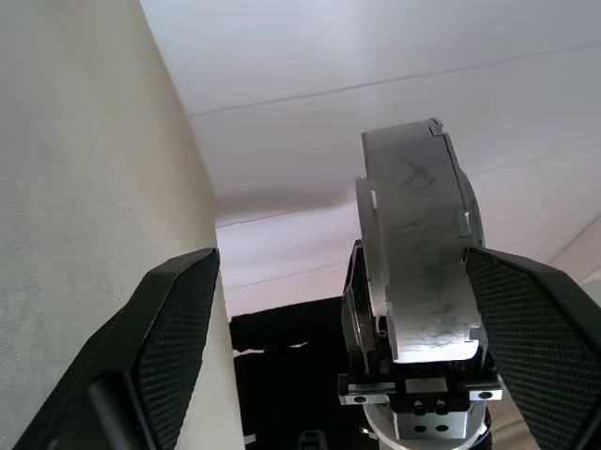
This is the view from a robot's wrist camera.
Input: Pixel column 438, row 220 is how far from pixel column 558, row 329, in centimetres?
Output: about 5 cm
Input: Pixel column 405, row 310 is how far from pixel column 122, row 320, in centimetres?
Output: about 8 cm
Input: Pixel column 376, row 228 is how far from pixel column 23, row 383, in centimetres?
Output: about 16 cm
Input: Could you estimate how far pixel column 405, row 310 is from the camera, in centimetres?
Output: about 12 cm
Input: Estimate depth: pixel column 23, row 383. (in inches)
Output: about 6 in
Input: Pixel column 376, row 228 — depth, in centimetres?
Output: about 12 cm
